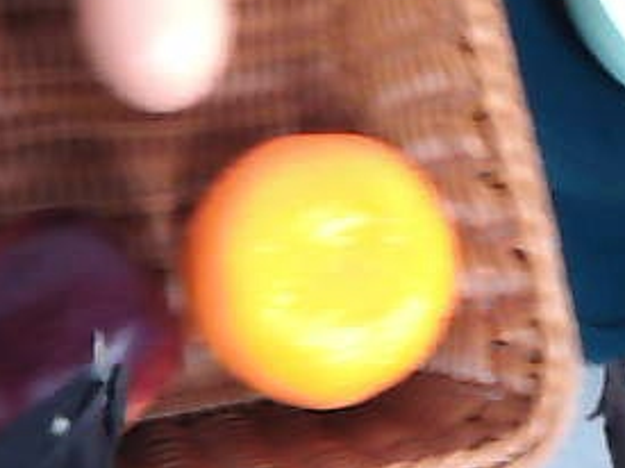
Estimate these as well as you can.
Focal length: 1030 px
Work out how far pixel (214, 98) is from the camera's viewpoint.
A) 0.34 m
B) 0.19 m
A
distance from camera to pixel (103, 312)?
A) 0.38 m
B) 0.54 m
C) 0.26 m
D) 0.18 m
C
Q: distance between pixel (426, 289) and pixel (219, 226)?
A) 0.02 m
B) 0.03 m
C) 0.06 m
C
